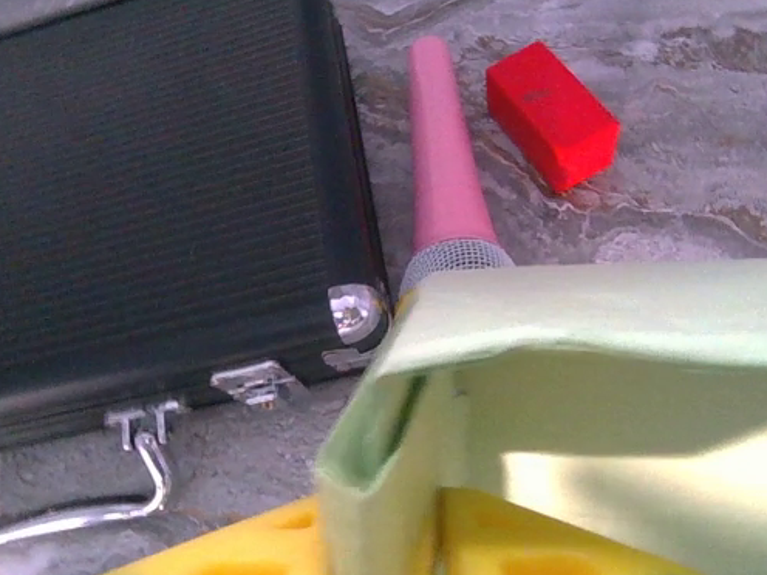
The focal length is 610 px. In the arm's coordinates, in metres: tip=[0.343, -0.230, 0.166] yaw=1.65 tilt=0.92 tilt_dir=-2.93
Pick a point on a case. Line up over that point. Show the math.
Case: at (98, 187)
Going straight down, the gripper lands at: (391, 524)
Gap right in the image ≈ -0.135 m
Gap up in the image ≈ 0.137 m
Image right, in the arm's axes = (cos(yaw), sin(yaw)) = (cos(1.65), sin(1.65)) = (-0.079, 0.997)
Image up, in the arm's axes = (-sin(yaw), cos(yaw)) = (-0.997, -0.079)
Move = gap right × image right + gap up × image up = -0.135 × (-0.079, 0.997) + 0.137 × (-0.997, -0.079) = (-0.126, -0.145) m
Target = tip + move = (0.343, -0.230) + (-0.126, -0.145) = (0.217, -0.375) m
Length of the move = √((-0.126)² + (-0.145)²) = 0.192 m
Lined up before moving (within 0.02 m)? 0.192 ≥ 0.02, so no
